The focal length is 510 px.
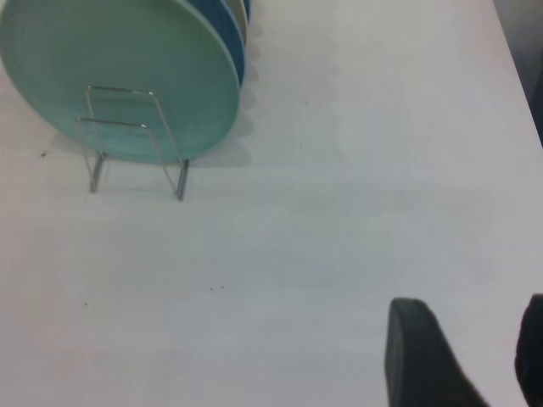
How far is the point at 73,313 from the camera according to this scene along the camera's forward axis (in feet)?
1.428

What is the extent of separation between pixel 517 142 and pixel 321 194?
21.6cm

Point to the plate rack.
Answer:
[118,87]

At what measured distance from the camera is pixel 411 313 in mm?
115

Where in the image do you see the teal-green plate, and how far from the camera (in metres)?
(127, 50), 0.413 metres

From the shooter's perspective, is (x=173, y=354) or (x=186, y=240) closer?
(x=173, y=354)

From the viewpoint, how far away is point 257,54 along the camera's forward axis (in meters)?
0.604

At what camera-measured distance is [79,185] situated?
0.504 m

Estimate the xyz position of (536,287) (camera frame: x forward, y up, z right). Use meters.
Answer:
(0.454, -0.069, 0.235)

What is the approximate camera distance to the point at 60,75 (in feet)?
1.462

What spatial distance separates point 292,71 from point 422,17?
0.188 metres

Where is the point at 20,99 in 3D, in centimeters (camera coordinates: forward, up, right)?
(56.0, 11.7, -26.5)

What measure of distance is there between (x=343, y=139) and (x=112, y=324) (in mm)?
289

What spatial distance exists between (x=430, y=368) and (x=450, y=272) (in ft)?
1.284

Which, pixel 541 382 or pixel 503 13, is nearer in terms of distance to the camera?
pixel 541 382

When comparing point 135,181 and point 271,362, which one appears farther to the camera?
point 135,181

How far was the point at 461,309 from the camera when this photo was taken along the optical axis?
0.441 meters

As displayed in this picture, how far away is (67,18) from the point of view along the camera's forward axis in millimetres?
399

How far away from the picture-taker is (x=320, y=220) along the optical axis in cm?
48.6
